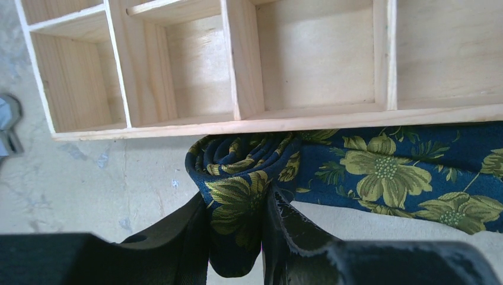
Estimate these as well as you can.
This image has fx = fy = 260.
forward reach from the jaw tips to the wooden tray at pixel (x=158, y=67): 8.8 cm
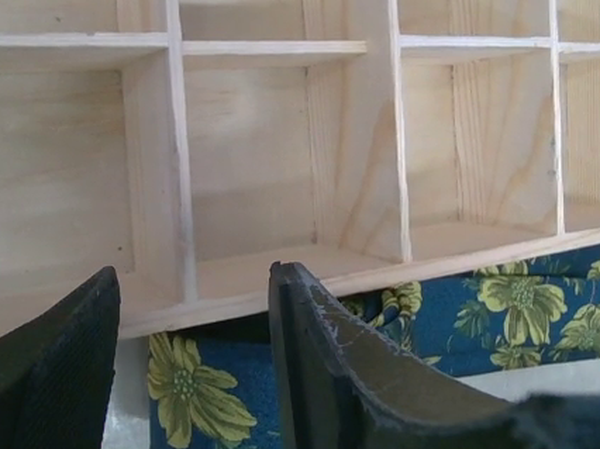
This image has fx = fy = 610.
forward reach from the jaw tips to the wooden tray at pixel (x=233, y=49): 7.0 cm
